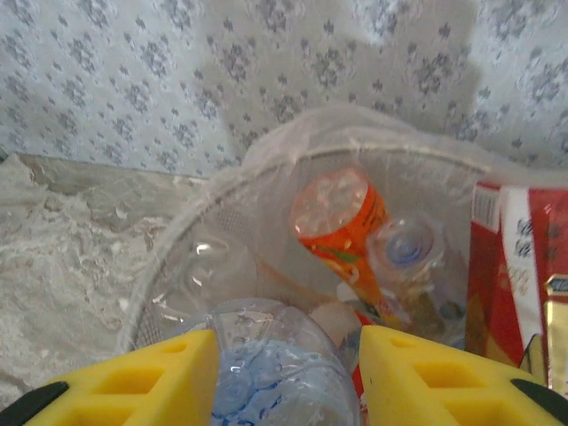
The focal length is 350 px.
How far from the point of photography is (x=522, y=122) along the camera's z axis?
1.296 ft

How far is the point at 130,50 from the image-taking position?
0.454 m

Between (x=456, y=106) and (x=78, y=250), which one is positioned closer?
(x=456, y=106)

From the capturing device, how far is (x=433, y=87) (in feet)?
1.277

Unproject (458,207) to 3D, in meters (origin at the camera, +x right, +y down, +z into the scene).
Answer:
(0.118, -0.004, 0.235)

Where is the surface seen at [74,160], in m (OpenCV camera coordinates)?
(-0.425, -0.108, 0.695)

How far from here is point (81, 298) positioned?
505 millimetres

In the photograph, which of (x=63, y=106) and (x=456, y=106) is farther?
(x=63, y=106)

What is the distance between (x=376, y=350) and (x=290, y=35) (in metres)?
0.384

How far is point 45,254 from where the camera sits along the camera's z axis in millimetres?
559

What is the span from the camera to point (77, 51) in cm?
48.0

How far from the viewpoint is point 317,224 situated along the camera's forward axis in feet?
0.740

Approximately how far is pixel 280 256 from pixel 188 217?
0.079 m

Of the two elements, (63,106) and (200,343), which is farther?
(63,106)

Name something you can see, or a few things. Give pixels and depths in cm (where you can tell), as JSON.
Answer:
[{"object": "bin", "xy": [169, 240], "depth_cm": 20.9}, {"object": "orange-labelled bottle", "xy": [342, 217], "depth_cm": 21.7}, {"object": "clear bottle", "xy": [275, 373]}]

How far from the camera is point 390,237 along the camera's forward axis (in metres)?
0.201

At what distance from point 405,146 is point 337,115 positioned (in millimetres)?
52

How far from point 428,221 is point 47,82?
24.07 inches
